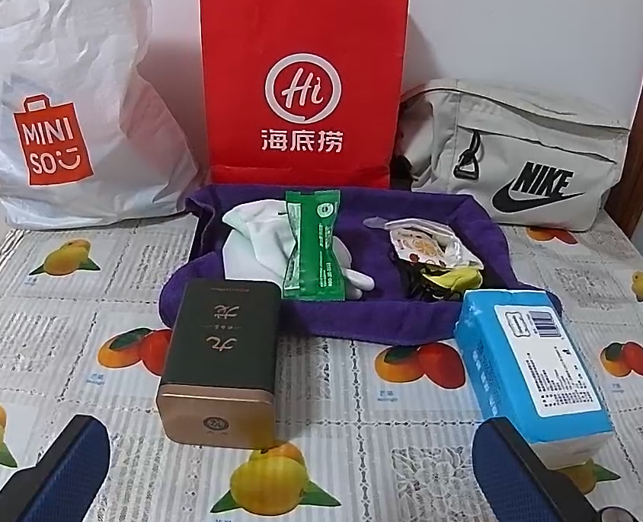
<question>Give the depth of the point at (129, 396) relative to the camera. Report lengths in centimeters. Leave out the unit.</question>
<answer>34.7</answer>
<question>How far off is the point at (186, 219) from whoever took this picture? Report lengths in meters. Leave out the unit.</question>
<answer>0.554</answer>
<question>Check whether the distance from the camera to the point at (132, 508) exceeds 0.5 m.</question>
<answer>No.</answer>
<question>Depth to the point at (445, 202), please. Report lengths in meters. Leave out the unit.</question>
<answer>0.577</answer>
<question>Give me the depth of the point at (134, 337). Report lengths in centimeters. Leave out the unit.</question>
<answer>39.8</answer>
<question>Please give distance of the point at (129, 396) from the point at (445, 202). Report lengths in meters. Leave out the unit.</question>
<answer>0.429</answer>
